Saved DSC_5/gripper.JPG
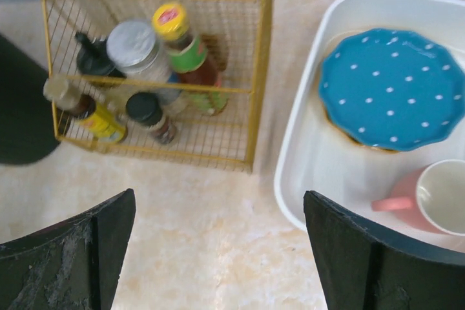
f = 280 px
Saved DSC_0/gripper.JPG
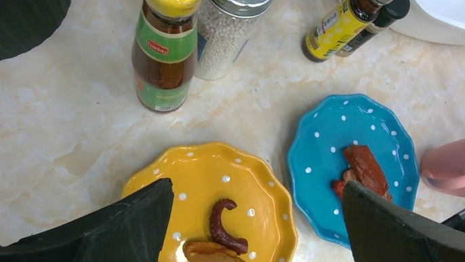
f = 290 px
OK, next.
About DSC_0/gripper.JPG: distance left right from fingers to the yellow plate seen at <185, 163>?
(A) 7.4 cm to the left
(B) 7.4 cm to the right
A
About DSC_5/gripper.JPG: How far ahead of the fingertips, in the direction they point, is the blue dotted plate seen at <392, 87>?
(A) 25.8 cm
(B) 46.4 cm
A
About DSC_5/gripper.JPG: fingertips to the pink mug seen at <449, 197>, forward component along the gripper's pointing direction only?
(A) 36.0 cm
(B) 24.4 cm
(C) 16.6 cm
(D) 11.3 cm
D
